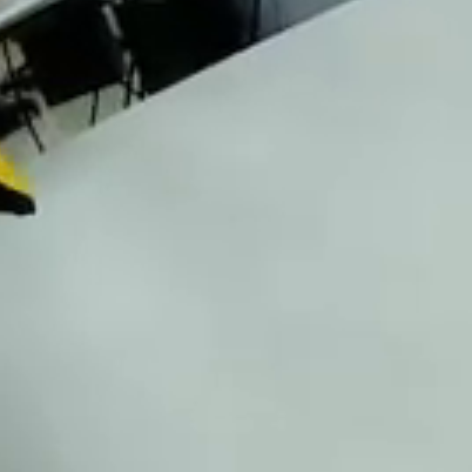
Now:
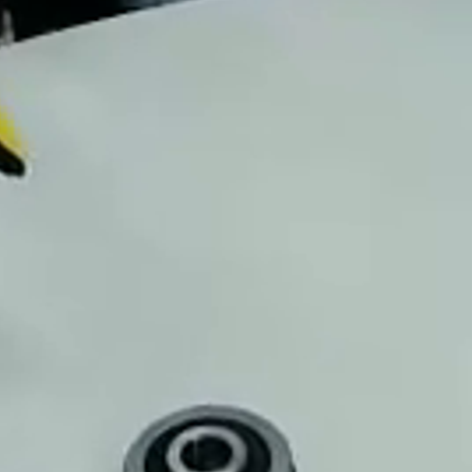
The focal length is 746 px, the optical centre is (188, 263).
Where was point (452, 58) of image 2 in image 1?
out of view
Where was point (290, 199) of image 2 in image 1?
out of view
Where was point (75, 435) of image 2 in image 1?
out of view
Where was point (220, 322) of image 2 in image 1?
out of view
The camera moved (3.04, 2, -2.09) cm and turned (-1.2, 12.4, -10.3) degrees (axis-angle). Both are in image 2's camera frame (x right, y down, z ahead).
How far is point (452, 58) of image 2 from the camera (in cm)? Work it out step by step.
In image 1: out of view, so can't triangulate
Depth by eye ≈ 49.0 cm
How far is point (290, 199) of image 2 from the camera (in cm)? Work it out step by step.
In image 1: out of view, so can't triangulate
Depth by eye ≈ 32.8 cm
